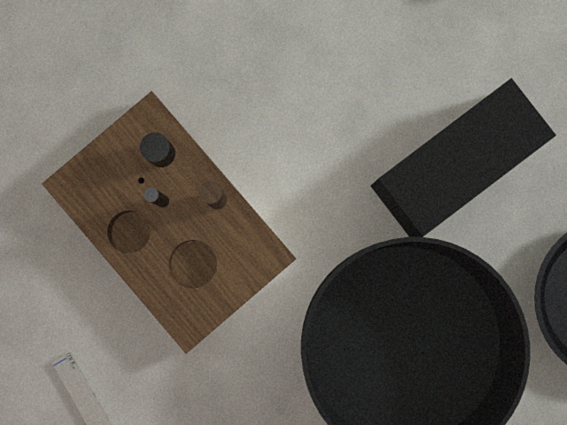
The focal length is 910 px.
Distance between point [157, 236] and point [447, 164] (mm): 191
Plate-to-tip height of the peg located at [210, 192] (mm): 56
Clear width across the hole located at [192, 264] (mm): 31
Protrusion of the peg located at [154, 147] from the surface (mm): 31
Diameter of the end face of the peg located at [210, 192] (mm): 13
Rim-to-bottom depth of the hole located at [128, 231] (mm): 15
